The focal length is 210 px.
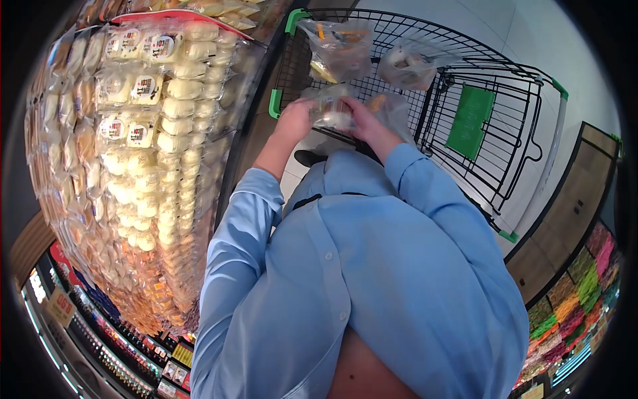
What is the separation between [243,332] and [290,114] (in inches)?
16.63

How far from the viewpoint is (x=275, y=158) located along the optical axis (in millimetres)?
382

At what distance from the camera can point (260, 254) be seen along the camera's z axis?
0.331 meters

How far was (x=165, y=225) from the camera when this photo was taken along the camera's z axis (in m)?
0.489

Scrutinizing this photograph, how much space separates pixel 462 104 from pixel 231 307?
0.888 meters

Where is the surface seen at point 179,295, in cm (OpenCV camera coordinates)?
(-64.0, 40.8, 72.5)

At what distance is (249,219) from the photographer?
32.2cm

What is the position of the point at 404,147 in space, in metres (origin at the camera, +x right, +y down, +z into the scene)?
(0.179, -0.122, 0.380)

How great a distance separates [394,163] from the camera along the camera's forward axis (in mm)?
393

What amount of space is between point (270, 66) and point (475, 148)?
72.5 centimetres

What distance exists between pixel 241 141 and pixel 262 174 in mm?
413

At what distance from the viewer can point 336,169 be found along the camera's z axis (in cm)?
45.4

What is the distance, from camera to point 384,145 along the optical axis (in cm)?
43.1

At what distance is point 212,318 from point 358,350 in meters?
0.191

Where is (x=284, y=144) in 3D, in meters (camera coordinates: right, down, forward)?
(-0.065, -0.128, 0.400)

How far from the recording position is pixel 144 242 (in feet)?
1.516

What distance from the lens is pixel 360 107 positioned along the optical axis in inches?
18.18

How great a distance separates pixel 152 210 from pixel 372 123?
572 mm
